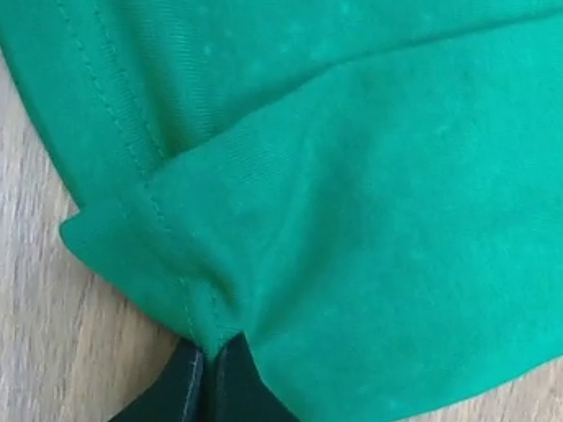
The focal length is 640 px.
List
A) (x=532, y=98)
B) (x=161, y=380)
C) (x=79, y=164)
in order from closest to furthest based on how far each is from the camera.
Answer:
(x=161, y=380) → (x=79, y=164) → (x=532, y=98)

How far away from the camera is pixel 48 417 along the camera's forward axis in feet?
0.47

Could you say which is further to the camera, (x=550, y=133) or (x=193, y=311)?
(x=550, y=133)

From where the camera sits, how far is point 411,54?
0.500 feet

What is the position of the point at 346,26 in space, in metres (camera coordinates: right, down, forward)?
(0.014, -0.042, 0.151)

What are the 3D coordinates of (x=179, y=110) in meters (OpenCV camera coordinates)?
(-0.023, -0.022, 0.142)

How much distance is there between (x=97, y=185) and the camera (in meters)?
0.14

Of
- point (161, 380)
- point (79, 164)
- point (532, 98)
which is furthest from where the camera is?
point (532, 98)

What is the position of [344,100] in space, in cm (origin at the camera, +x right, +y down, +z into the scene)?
(1.4, -2.5, 14.9)

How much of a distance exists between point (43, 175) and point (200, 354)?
0.05 m

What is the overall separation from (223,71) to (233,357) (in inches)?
2.50

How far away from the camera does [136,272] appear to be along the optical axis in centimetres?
14.0

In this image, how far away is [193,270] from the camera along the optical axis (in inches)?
5.57

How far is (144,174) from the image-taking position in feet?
0.46

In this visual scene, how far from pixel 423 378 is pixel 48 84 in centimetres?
11.1

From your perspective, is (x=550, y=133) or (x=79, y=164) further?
(x=550, y=133)

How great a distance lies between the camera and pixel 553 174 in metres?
0.16

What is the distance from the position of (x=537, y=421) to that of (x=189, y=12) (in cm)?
14.1

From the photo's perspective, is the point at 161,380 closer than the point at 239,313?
Yes

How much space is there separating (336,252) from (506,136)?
1.97 inches

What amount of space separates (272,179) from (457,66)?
0.05 meters

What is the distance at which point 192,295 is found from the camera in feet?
0.46

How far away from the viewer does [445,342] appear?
0.16 m
